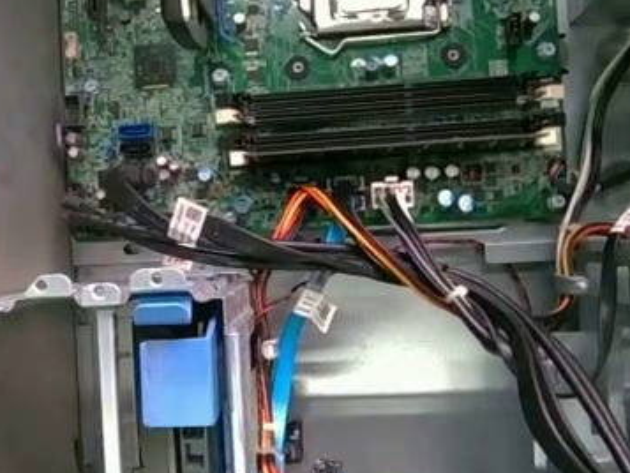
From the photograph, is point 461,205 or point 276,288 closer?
point 276,288

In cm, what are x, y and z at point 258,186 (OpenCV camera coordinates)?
(-2.8, -2.5, 34.3)

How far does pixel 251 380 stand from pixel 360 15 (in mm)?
184

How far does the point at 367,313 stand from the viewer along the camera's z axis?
363mm

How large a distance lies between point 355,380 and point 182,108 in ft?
0.53

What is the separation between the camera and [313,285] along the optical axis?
0.31m

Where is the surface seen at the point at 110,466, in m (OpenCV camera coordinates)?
(-0.062, 0.070, 0.207)

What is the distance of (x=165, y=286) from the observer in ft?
0.67

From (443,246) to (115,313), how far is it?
7.39 inches

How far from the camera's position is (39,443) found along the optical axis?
29.6 cm

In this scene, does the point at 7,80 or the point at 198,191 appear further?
the point at 198,191

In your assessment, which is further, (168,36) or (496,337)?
(168,36)

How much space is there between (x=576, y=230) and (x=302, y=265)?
4.99 inches

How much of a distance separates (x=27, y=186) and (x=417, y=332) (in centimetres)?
20.2

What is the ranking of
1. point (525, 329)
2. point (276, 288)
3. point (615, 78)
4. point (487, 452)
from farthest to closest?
point (487, 452), point (615, 78), point (276, 288), point (525, 329)

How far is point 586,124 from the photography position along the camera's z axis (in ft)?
1.12

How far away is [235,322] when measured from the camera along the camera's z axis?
0.779 ft

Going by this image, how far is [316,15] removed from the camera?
1.117 feet

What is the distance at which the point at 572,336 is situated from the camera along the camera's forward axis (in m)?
0.30

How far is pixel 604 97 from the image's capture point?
341 mm

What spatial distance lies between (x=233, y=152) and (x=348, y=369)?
0.13 meters

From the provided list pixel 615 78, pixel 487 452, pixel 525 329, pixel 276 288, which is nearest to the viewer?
pixel 525 329

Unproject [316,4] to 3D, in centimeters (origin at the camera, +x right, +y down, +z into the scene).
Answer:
(0.0, -11.2, 34.1)
